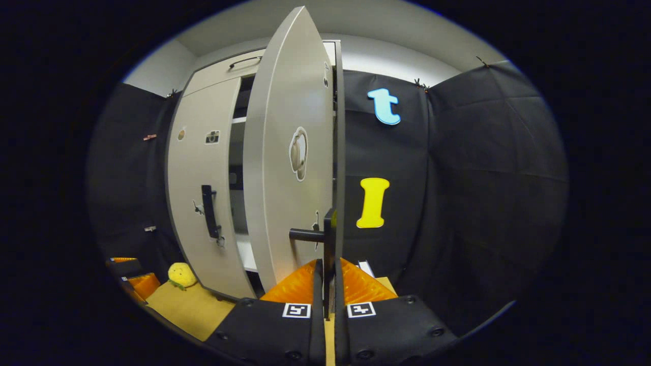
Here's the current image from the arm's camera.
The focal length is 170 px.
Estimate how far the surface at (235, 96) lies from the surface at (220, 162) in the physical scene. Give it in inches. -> Close to 6.4 inches.
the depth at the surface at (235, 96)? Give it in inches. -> 9.9 inches.
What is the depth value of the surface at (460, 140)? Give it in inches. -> 20.4 inches.
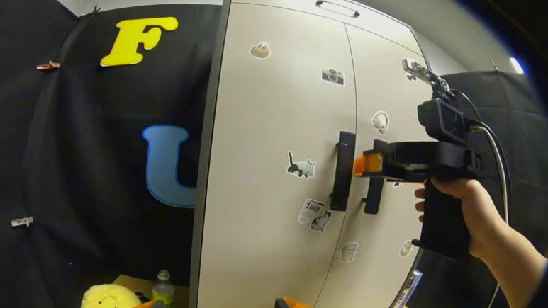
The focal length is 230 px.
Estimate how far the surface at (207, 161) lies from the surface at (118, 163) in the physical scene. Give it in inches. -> Close to 19.7 inches.
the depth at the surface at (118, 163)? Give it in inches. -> 25.0 inches.
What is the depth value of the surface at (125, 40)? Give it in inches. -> 25.9 inches.
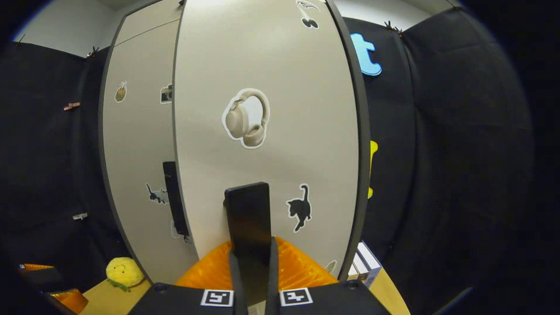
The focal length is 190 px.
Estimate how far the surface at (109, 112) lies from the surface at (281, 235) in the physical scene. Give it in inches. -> Close to 14.1 inches.
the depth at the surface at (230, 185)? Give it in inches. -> 4.6 inches.
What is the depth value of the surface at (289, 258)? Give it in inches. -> 4.1 inches.
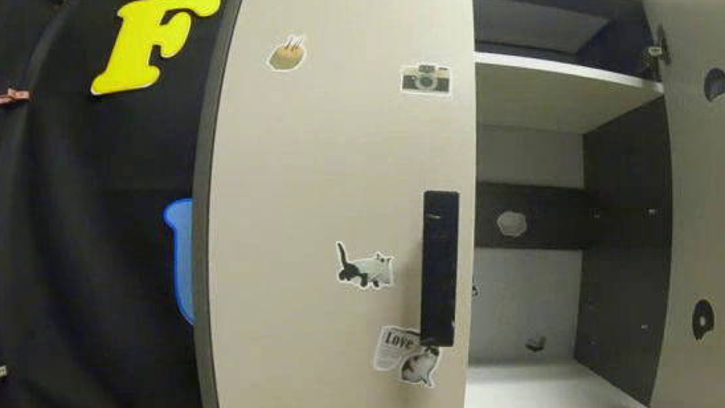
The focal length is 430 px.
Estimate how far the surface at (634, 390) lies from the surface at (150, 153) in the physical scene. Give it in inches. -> Close to 37.8 inches.
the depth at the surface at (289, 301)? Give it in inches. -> 14.9 inches.
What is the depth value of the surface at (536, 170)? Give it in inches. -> 26.4 inches.
